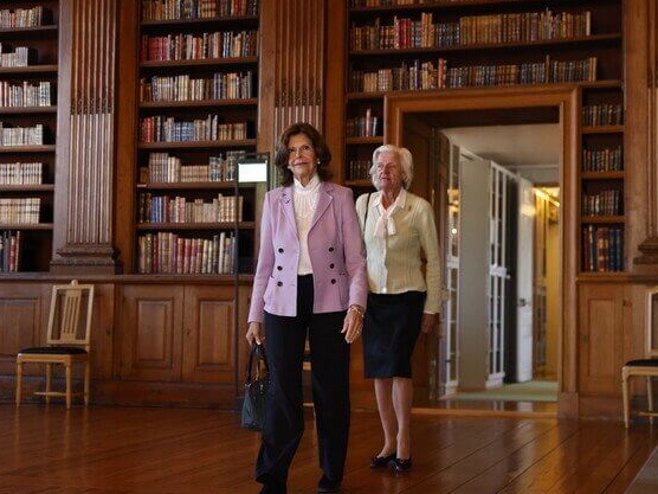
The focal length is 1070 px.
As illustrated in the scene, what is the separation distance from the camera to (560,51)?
7.78 metres

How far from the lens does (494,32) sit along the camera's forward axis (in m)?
7.75

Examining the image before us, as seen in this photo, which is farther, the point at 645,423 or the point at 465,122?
the point at 465,122

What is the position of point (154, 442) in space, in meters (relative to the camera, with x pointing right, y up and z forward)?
(-0.90, -1.01, 5.54)

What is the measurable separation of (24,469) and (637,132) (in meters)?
4.72

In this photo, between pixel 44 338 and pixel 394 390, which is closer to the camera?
pixel 394 390

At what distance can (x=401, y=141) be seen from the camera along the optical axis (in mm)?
7940

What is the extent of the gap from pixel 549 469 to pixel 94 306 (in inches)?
177

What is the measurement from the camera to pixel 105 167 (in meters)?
8.29

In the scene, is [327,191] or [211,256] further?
[211,256]

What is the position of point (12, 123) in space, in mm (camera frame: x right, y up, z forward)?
(-2590, 1007, 8856)

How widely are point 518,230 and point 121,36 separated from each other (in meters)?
5.49

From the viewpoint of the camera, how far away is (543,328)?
13.8 meters

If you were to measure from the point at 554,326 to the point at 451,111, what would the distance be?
712cm

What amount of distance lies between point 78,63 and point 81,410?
2727mm

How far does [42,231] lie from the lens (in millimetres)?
8803

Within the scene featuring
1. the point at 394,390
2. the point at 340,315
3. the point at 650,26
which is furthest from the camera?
the point at 650,26

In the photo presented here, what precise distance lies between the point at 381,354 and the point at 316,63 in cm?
387

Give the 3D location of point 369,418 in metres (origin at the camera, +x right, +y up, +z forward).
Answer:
(0.27, -1.13, 7.05)

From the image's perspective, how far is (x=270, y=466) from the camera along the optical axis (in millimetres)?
3564

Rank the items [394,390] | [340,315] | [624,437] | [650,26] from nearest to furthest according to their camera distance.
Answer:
[340,315]
[394,390]
[624,437]
[650,26]

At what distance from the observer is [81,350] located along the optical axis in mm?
7809

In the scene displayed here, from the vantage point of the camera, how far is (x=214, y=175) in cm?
825
